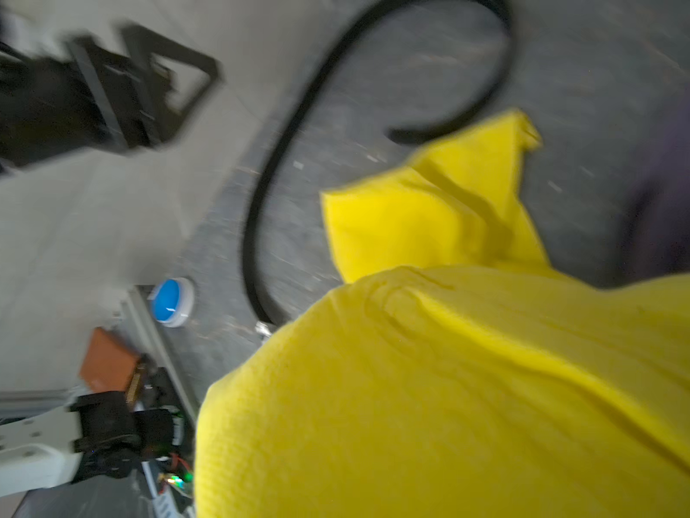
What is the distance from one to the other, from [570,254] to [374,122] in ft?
0.93

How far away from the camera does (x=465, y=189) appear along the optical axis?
0.34 meters

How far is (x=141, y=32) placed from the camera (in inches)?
6.17

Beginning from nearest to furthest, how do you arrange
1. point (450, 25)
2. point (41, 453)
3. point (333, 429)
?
point (333, 429) < point (41, 453) < point (450, 25)

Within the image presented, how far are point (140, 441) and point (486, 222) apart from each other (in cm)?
49.1

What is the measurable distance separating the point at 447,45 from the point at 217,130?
42.6cm

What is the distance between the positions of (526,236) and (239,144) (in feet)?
1.81

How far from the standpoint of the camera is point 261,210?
0.49 m

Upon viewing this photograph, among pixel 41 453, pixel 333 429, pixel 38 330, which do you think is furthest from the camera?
pixel 38 330

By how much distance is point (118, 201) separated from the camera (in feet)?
1.59

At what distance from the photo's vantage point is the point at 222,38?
0.49m

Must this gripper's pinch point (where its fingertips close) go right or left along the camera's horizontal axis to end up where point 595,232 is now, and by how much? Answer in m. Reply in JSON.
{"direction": "right", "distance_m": 0.235}

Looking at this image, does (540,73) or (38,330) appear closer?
(540,73)

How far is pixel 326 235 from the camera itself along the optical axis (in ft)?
1.36

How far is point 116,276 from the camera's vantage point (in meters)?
0.54

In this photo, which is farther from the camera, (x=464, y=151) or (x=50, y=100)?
(x=464, y=151)

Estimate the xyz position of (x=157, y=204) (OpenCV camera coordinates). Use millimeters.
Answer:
(-383, -103, 541)

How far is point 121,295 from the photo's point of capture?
1.869ft

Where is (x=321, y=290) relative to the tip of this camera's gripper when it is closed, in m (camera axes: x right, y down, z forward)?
(-0.022, -0.011, 0.299)

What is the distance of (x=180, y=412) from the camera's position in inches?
16.60

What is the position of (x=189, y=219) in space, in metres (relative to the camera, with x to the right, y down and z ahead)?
(-0.350, -0.082, 0.605)

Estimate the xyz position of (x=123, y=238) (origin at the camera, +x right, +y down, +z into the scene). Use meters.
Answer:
(-0.443, -0.038, 0.522)

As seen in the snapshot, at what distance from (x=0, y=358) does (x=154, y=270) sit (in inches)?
11.80

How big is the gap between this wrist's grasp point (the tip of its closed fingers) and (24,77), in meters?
0.23

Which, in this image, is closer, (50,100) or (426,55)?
(50,100)

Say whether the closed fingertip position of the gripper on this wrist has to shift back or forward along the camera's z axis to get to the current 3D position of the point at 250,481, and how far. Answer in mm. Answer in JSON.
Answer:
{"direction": "back", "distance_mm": 41}

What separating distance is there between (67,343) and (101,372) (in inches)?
4.92
